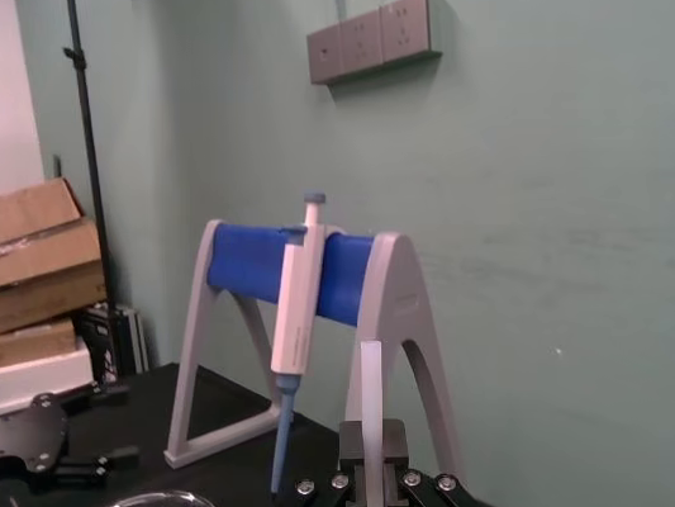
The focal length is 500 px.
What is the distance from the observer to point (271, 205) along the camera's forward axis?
42.93 inches

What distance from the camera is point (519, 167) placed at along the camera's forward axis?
678mm

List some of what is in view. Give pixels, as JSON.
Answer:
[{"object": "rod", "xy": [371, 393]}]

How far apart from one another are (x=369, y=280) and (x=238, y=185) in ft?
2.849

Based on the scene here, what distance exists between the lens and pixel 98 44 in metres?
1.638

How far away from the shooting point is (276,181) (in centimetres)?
106.7

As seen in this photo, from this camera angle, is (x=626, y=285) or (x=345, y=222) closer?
(x=626, y=285)

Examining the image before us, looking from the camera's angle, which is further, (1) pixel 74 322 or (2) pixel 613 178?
(1) pixel 74 322

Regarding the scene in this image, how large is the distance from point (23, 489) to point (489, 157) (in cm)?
70.2

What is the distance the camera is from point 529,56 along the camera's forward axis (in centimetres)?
64.5

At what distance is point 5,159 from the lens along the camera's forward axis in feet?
7.395

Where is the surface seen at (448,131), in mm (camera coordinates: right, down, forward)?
(168, -184, 748)

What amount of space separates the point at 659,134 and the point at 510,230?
213 millimetres

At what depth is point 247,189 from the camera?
1.146 metres

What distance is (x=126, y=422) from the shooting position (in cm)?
66.8

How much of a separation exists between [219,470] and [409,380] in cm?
40.3

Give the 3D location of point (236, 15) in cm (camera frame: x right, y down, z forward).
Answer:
(-22.0, -51.6, 108.2)

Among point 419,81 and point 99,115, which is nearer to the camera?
point 419,81
